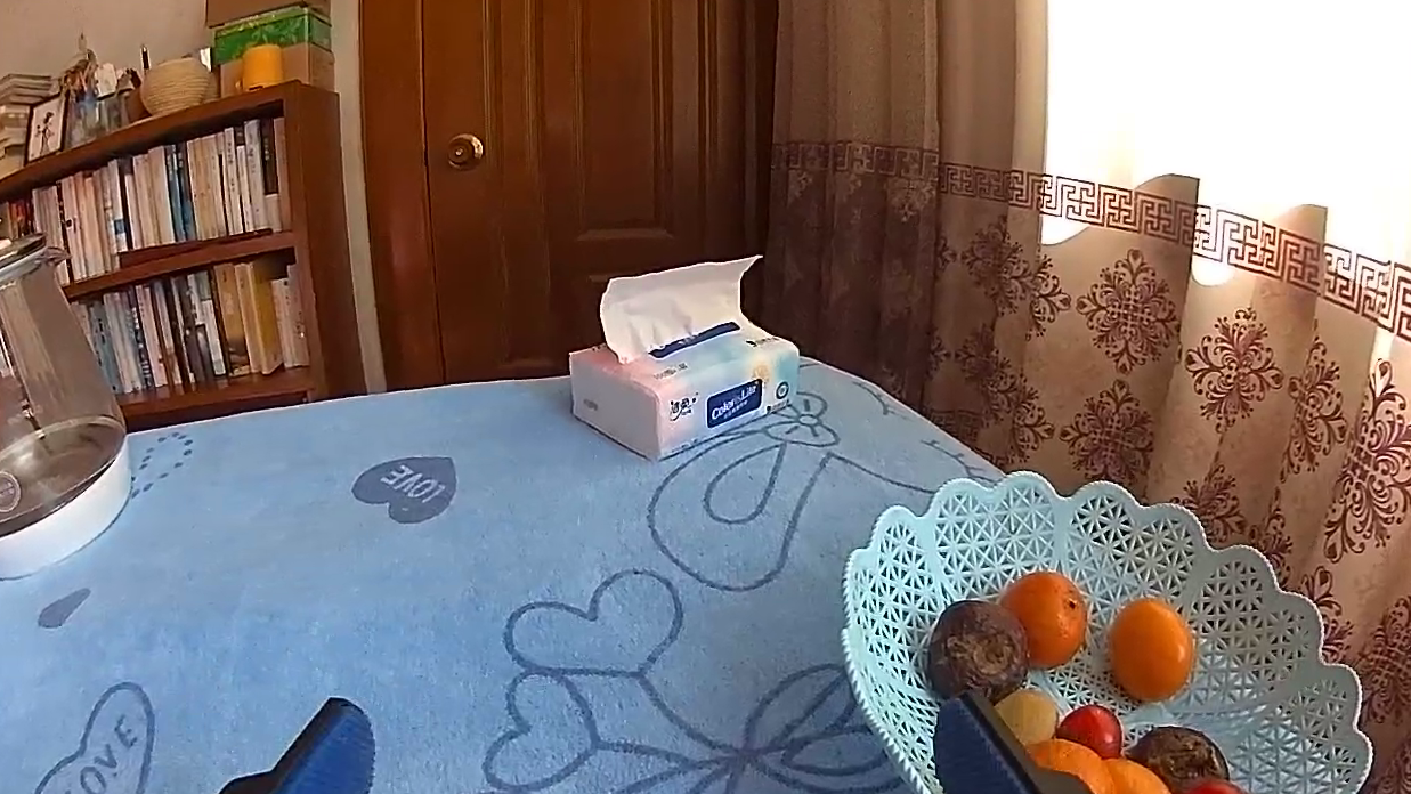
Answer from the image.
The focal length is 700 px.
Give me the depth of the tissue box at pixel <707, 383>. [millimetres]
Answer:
~417 millimetres
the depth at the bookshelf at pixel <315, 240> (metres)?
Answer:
~1.049 metres
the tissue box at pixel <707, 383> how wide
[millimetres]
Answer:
~64 millimetres
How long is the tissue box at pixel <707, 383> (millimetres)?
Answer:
~151 millimetres
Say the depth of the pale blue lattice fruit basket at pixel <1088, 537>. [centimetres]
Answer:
~27.7 centimetres
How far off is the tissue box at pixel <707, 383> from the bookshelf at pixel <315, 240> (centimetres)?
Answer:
~95.9 centimetres
